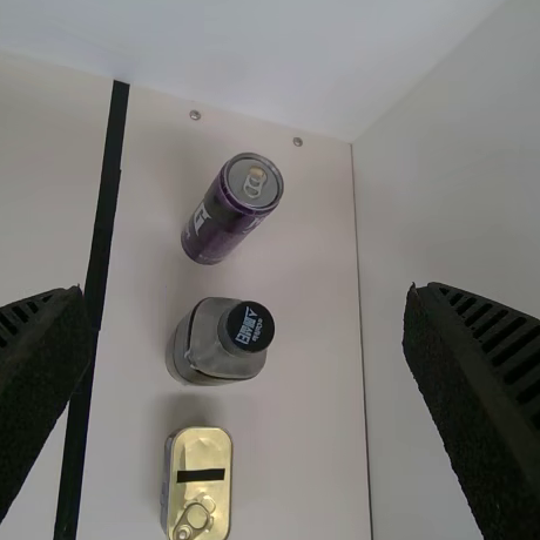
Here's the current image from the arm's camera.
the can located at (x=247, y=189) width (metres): 0.053
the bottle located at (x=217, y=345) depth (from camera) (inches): 13.9
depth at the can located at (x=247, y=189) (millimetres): 389
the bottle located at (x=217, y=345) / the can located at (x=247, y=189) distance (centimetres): 13.2
